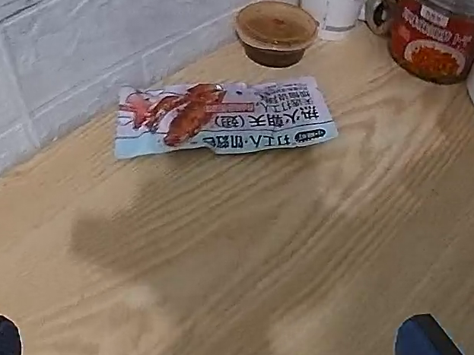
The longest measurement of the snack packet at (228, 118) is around 15.0 cm.
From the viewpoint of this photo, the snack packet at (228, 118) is 32.4 cm away.
